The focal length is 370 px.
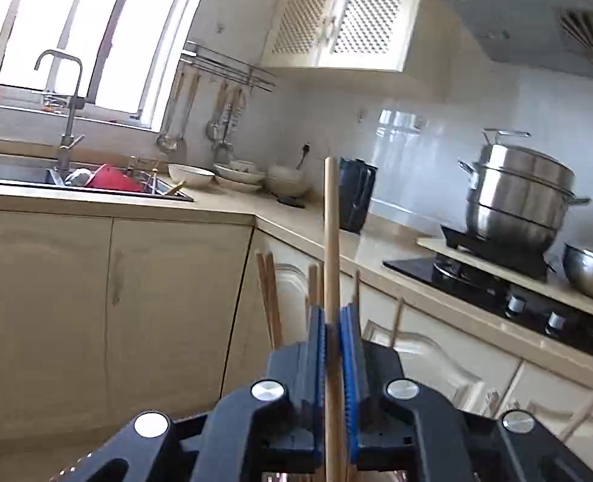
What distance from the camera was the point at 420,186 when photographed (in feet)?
4.495

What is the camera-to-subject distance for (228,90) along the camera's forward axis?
151.0 centimetres

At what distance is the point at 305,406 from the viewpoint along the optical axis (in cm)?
7.8

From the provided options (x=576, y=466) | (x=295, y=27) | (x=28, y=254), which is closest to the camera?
(x=576, y=466)

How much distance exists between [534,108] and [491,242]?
601mm

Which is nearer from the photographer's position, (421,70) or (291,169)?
(421,70)

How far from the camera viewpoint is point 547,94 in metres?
0.975

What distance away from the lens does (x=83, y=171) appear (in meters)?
0.946

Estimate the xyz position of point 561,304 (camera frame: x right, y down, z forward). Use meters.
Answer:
(0.570, 0.147, 0.654)

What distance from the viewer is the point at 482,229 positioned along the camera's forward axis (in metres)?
0.839

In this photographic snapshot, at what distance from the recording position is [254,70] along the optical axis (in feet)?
5.087

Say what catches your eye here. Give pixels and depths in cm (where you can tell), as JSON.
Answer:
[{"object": "stacked steel steamer pot", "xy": [519, 198], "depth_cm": 76.5}, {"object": "steel sink", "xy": [2, 168]}, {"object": "long pale wooden chopstick", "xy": [333, 254]}]

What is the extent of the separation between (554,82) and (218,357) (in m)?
1.482

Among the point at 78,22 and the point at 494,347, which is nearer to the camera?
the point at 494,347

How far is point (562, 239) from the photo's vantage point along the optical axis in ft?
3.182

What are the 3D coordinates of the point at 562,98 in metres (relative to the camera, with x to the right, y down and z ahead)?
(0.879, -0.467, 0.937)

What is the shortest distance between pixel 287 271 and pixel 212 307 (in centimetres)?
27.9

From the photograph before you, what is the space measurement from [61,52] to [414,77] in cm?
115.1
